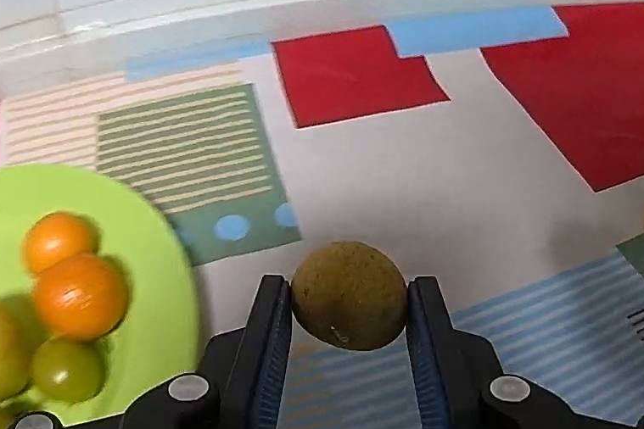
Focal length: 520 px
depth from camera, the round brownish-yellow fruit seen at [349, 295] vs the green plate seen at [151, 261]: closer
Since the round brownish-yellow fruit seen at [349, 295] won't move, the green plate seen at [151, 261] must go to the right in the image to meet it.
